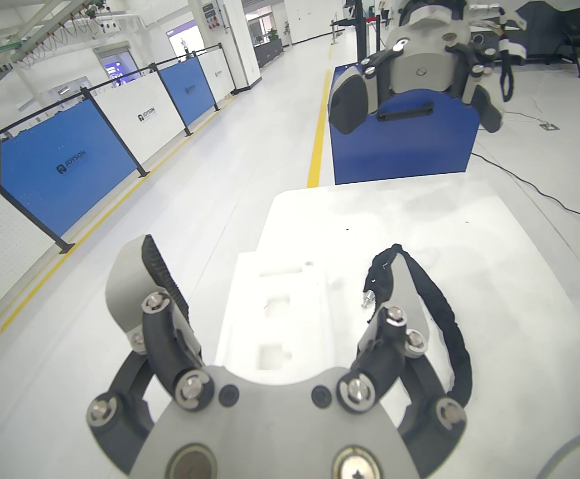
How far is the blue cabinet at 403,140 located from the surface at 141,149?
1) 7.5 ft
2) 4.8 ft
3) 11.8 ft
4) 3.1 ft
3

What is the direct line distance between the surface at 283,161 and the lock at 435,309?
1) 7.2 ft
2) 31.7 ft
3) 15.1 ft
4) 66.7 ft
1

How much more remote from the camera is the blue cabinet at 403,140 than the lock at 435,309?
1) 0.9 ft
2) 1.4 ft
1

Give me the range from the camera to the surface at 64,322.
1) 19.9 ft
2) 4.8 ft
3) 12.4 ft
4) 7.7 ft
2

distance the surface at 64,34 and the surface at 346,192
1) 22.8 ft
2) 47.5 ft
1

